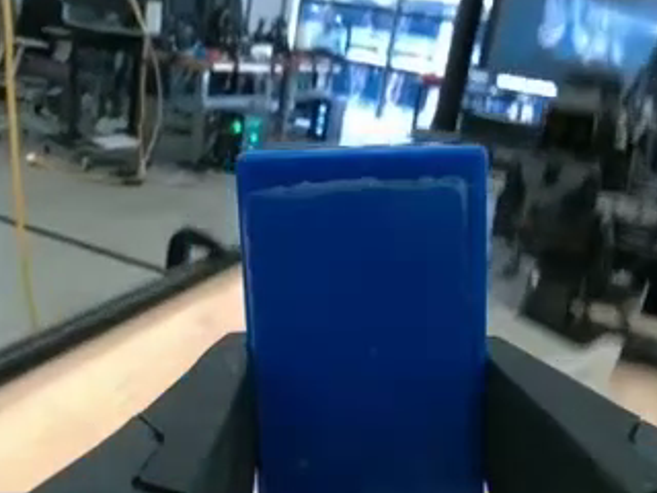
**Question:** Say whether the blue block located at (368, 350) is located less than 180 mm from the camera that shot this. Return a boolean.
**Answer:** True

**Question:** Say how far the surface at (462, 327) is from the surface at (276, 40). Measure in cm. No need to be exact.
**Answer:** 539 cm.

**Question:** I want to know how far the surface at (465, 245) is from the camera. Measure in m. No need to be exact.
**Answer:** 0.09 m.

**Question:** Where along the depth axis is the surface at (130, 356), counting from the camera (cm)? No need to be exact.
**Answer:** 60 cm.

